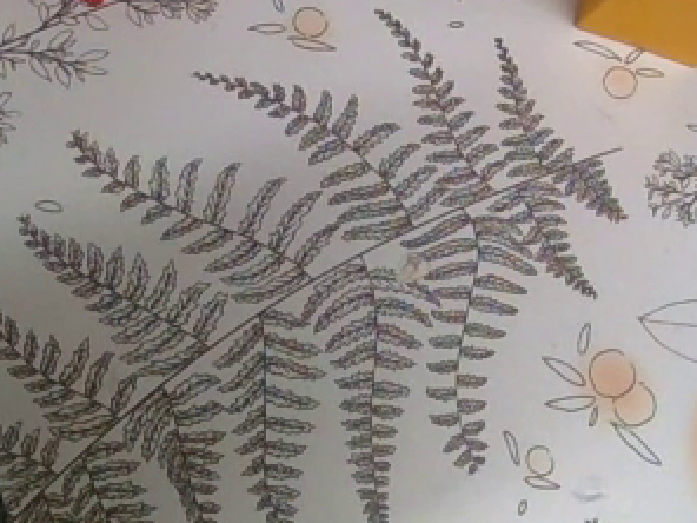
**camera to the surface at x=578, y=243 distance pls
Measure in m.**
0.202 meters

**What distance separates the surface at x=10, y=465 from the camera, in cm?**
17.3 centimeters

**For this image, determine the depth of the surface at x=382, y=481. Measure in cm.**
18.6 centimeters

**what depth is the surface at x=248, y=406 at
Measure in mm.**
183 millimeters

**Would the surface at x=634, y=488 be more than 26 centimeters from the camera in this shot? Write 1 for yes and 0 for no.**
0

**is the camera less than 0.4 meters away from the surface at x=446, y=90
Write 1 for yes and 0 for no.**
1

